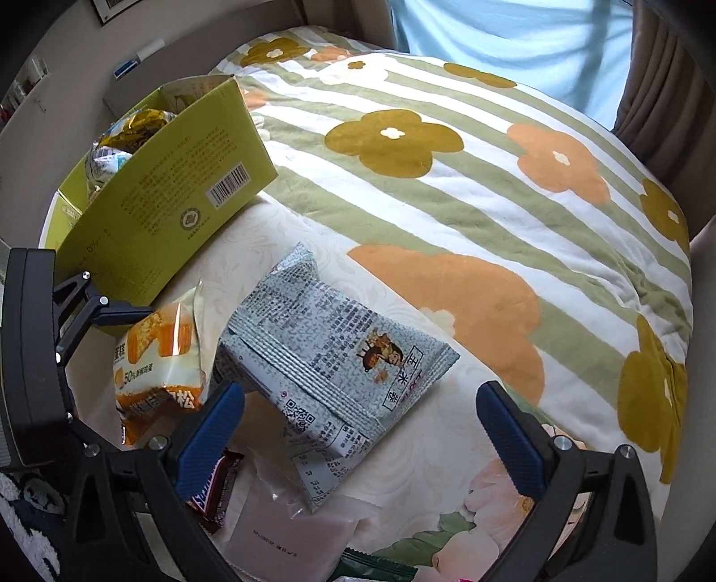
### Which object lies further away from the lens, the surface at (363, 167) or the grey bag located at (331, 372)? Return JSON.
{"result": "surface at (363, 167)"}

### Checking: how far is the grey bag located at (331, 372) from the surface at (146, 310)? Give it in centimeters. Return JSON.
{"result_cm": 16.6}

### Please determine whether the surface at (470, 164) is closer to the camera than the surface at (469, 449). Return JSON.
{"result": false}

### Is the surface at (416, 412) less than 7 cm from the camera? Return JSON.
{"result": false}

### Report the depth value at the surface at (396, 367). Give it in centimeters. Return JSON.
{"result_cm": 12.6}

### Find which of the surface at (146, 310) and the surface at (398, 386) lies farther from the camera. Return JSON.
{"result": "surface at (146, 310)"}

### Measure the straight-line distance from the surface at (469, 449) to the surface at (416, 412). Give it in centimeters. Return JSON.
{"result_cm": 4.2}

